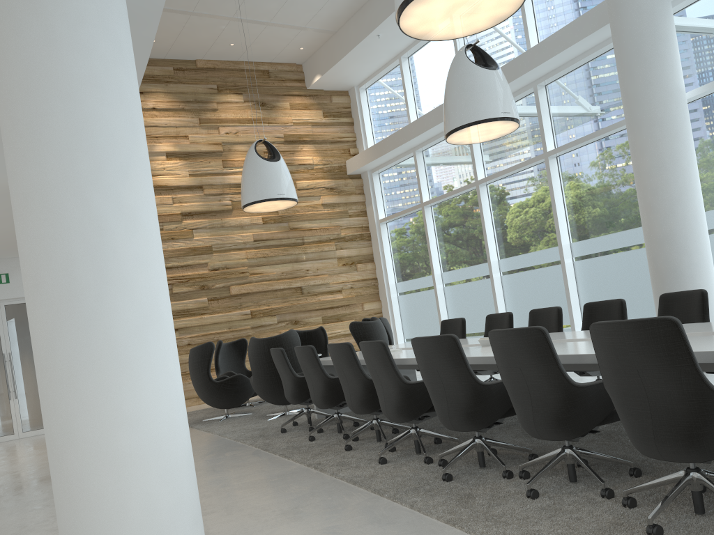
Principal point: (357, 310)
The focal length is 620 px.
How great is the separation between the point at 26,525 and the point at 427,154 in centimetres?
948

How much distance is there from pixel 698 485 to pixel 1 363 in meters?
10.9

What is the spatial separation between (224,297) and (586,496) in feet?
31.6

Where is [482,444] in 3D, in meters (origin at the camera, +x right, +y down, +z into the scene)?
(0.84, 0.90, 4.15)

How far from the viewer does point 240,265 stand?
40.2ft

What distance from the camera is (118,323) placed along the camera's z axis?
281cm

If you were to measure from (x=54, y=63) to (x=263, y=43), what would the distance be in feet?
32.9

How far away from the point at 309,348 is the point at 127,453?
3.32m

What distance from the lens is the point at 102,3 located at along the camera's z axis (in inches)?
116

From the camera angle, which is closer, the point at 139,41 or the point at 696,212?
the point at 139,41

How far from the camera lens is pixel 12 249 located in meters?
9.97

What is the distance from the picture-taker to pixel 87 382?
109 inches

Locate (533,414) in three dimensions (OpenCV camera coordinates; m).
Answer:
(1.00, 0.59, 3.51)

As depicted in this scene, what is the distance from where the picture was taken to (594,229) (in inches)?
349

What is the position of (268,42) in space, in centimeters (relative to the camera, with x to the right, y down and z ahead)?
(-172, -517, 1195)

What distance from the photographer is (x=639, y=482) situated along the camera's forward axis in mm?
3448

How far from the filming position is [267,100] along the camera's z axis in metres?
12.8

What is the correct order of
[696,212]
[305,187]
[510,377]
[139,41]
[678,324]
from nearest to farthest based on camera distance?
[678,324], [510,377], [139,41], [696,212], [305,187]

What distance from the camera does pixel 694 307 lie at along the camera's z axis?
17.0ft

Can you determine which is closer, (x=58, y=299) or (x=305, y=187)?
(x=58, y=299)

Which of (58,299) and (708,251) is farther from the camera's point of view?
(708,251)

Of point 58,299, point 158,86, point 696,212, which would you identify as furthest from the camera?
point 158,86

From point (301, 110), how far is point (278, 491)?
33.5ft
